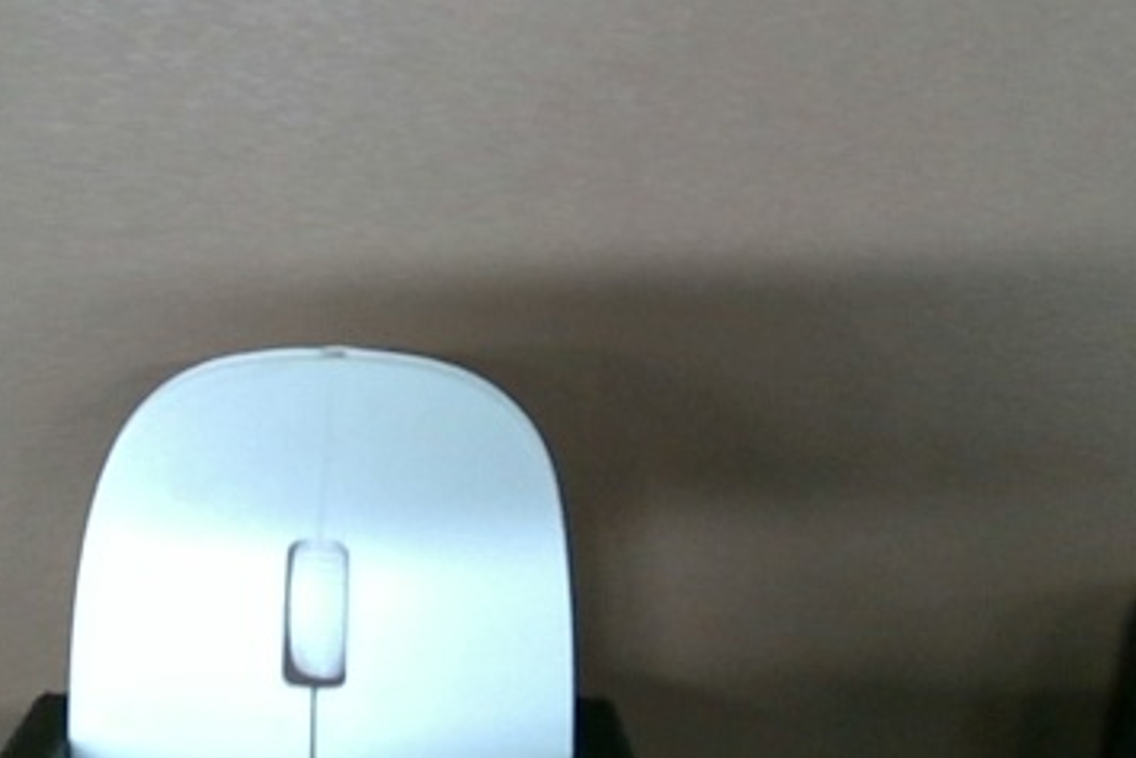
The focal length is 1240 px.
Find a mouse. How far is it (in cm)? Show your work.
Location: (321, 628)
Opposite edges: (72, 697), (571, 697)
Span in the image = 571 − 72 = 499 px
Real span ≈ 5.5 cm
Depth = focal length × real span / span in the image = 1240 × 5.5 / 499 = 13.7 cm
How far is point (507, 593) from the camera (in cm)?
13.8
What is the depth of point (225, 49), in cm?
15.7
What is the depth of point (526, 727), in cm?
13.6
